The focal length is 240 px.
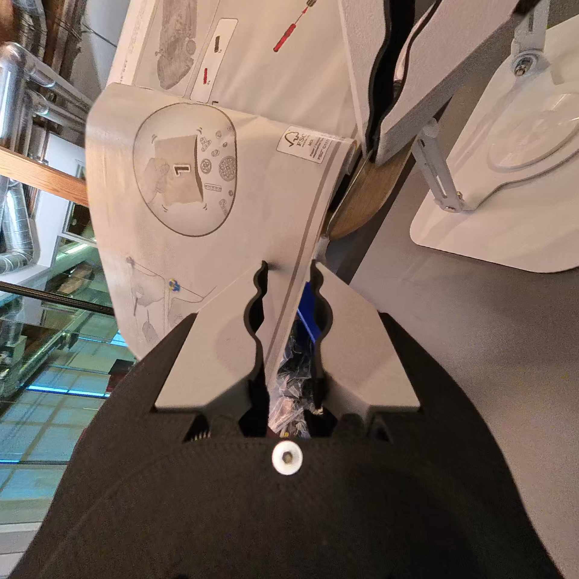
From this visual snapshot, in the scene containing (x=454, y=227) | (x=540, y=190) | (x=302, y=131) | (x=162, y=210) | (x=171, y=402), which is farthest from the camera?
(x=454, y=227)

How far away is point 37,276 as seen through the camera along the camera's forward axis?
3.12 metres

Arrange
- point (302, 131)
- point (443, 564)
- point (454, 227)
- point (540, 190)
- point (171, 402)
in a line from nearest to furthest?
1. point (443, 564)
2. point (171, 402)
3. point (302, 131)
4. point (540, 190)
5. point (454, 227)

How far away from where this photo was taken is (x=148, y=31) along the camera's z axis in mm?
183

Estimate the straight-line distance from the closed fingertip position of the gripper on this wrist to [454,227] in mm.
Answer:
208

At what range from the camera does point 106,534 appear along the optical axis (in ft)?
0.13

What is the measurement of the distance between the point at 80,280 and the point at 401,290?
5.72m

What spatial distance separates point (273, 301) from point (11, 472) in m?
6.00

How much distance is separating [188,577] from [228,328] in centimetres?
5.8

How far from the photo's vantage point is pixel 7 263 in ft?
8.34

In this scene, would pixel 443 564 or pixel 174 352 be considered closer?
pixel 443 564

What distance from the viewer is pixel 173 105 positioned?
0.504ft

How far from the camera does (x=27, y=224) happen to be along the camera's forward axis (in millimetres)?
2716

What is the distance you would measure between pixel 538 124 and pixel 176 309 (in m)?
0.34

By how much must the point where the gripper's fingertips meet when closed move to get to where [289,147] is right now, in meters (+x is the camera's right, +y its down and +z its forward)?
(0.000, -0.059, -0.025)

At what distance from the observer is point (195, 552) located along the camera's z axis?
1.51 inches

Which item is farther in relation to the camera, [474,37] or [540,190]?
[540,190]

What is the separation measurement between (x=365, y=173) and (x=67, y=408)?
6720 millimetres

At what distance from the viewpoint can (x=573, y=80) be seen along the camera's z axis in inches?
7.86

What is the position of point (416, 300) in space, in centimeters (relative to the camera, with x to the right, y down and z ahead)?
(14.1, 1.3, 27.1)

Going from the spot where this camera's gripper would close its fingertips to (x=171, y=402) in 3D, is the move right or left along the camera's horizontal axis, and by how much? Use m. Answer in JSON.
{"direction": "left", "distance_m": 0.031}

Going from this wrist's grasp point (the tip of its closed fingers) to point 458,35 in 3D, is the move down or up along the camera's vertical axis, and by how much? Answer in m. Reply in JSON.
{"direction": "up", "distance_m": 0.057}

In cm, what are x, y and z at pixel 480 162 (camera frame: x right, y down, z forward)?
(19.6, -13.1, 25.0)

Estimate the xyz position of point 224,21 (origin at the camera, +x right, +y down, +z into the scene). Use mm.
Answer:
(-42, -172, 156)

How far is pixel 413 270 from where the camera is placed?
28.6 cm

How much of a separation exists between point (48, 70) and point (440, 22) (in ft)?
11.72

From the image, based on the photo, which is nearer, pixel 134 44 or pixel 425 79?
pixel 425 79
